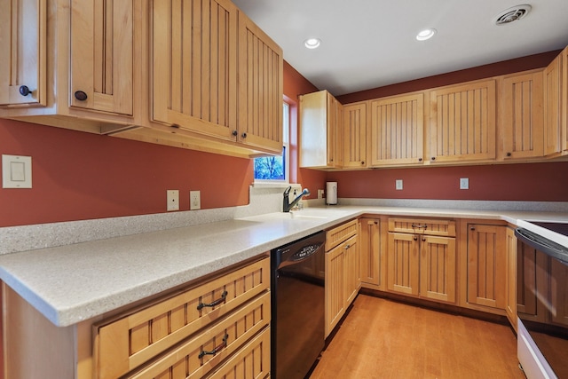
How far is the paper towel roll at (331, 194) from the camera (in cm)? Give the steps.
Opposite edges: (331, 181), (331, 205)
True size ≈ 30.7 cm
Size in the image = 205 − 181 = 24 px
Focal length ≈ 250 px
Depth = focal length × true size / size in the image = 250 × 30.7 / 24 = 319.8 cm
